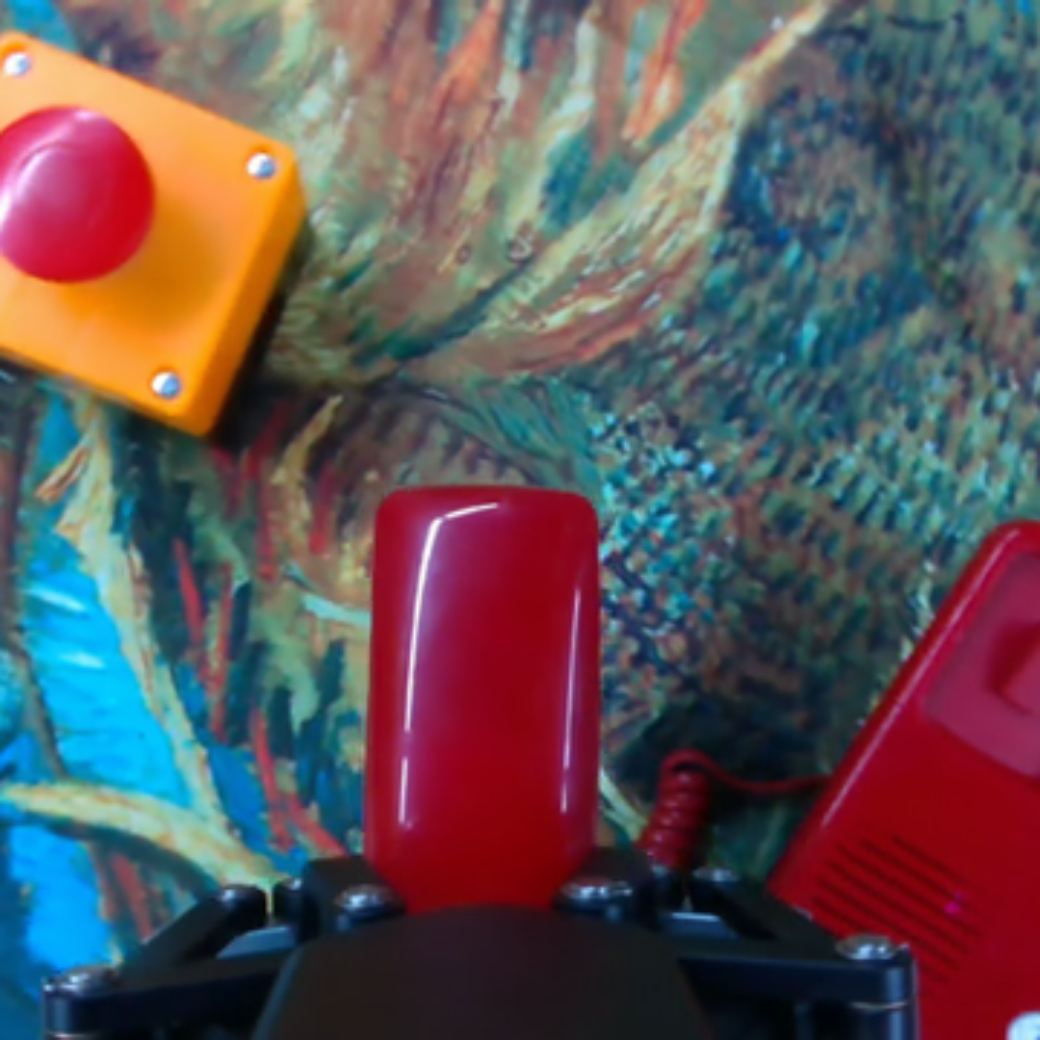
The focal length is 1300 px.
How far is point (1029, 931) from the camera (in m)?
0.329
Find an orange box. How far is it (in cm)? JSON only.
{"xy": [140, 330], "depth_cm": 31.5}
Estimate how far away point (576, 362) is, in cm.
38.3
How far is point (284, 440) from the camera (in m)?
0.379
